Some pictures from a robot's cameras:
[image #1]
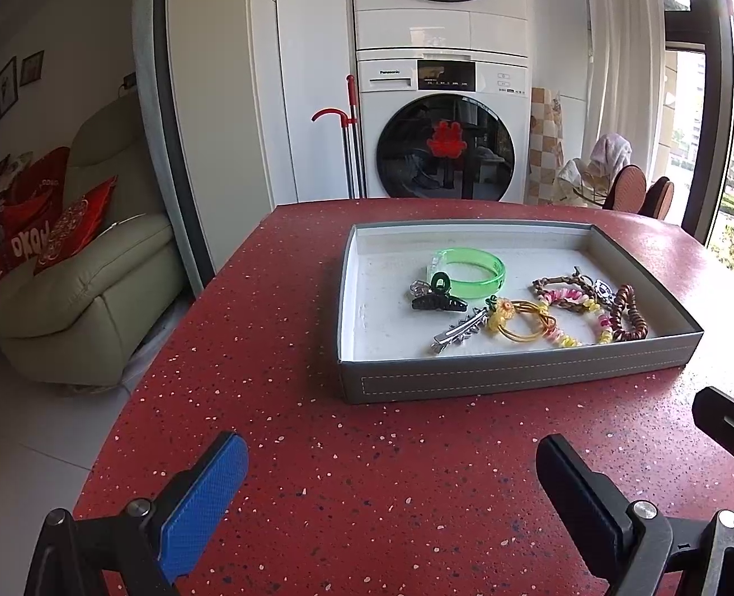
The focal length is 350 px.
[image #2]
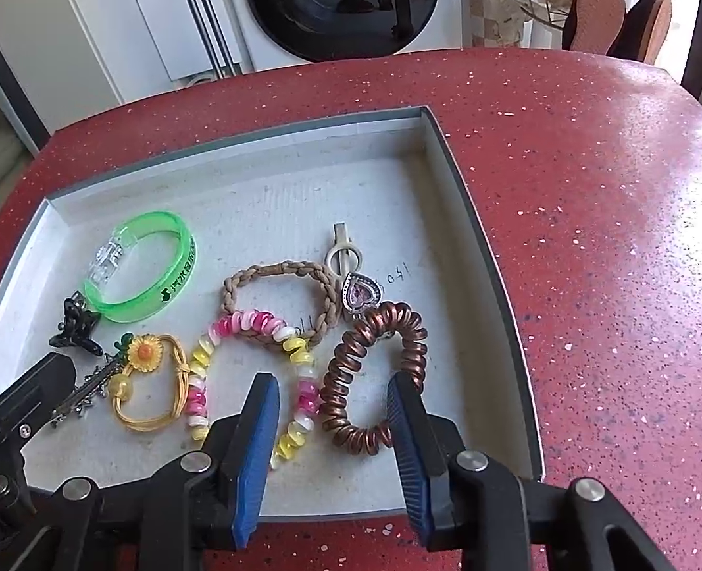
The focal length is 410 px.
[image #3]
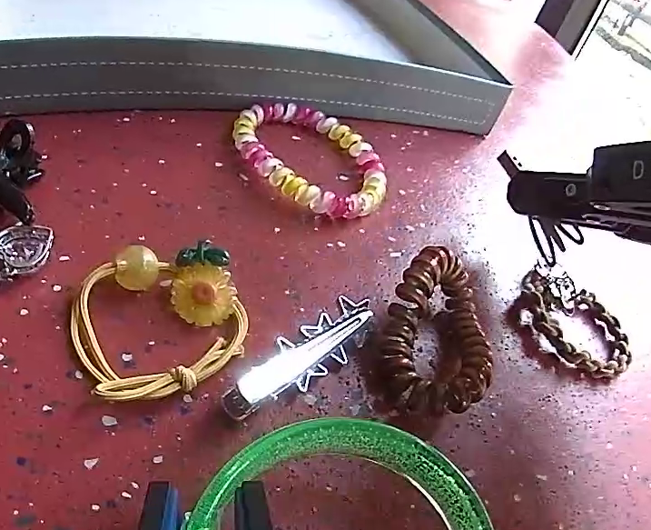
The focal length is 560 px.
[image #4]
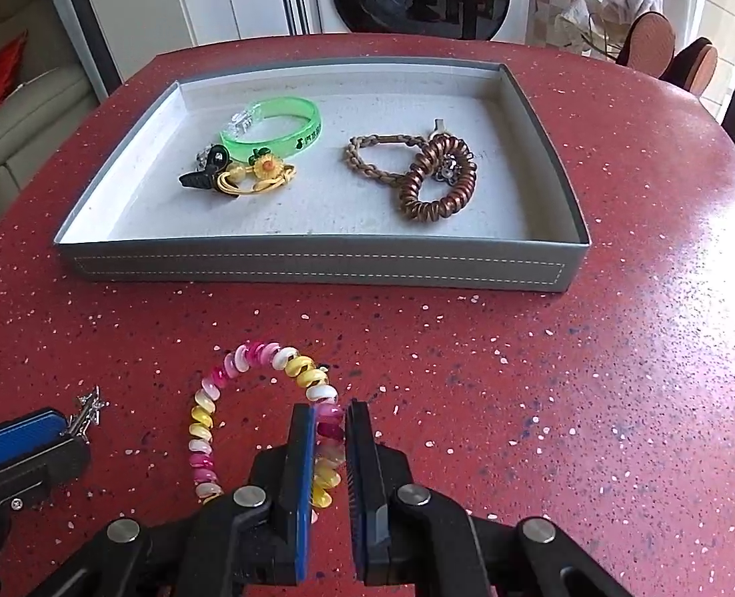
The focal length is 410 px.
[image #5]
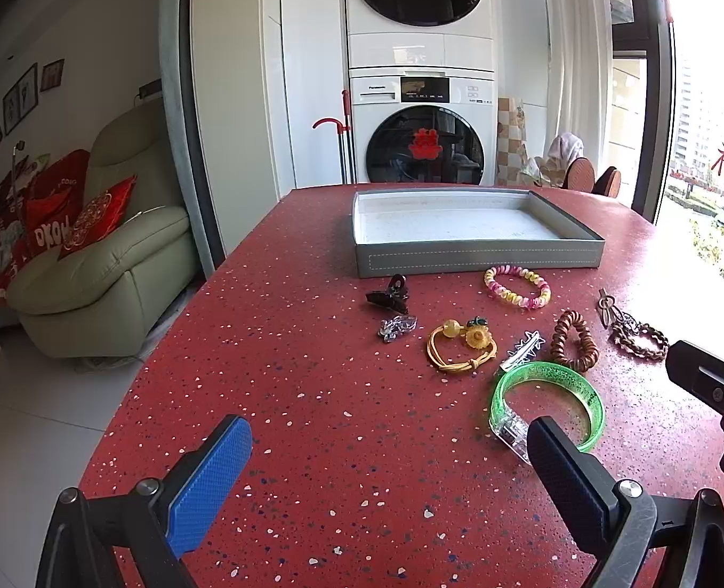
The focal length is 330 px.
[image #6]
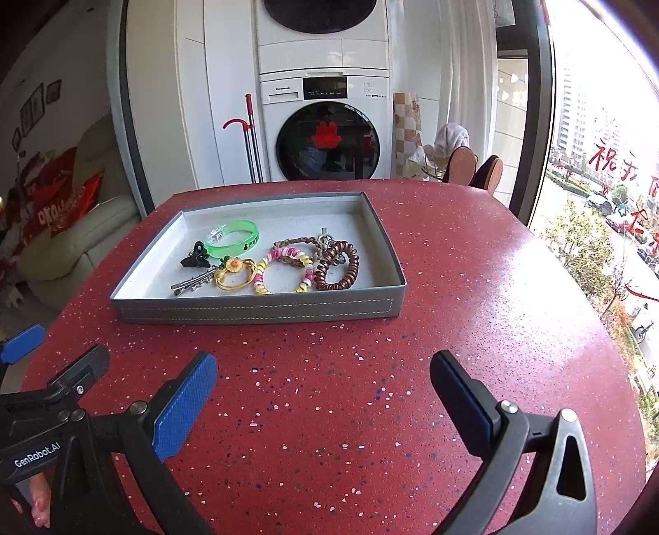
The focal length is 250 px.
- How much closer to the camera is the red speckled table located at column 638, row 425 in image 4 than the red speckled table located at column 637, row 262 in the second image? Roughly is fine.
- 3cm
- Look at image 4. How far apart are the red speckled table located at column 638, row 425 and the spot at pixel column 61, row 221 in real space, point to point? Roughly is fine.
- 41cm
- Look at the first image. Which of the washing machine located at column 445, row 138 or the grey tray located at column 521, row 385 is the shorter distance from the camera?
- The grey tray
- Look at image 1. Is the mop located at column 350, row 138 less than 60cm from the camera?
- No
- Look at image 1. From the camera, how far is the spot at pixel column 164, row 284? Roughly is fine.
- 103cm
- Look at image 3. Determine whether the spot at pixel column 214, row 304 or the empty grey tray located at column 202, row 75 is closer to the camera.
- The spot at pixel column 214, row 304
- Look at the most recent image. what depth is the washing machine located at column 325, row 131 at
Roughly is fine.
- 102cm
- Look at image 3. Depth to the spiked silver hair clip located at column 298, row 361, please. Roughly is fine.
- 16cm
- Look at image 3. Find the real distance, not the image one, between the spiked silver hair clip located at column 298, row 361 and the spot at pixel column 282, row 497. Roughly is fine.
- 4cm
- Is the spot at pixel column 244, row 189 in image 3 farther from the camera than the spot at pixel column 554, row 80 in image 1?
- No
